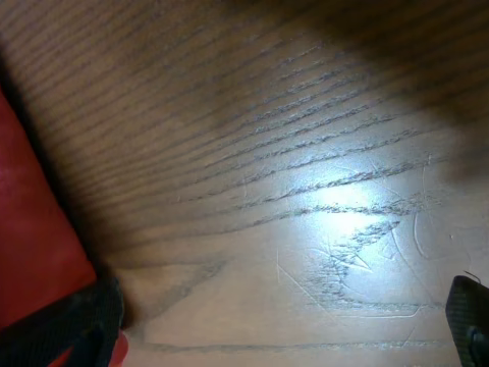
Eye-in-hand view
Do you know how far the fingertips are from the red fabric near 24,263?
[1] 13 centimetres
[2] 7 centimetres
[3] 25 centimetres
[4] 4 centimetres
1
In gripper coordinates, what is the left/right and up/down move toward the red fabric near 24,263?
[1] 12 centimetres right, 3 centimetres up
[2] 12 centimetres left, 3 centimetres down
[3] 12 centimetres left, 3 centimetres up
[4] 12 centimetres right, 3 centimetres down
2
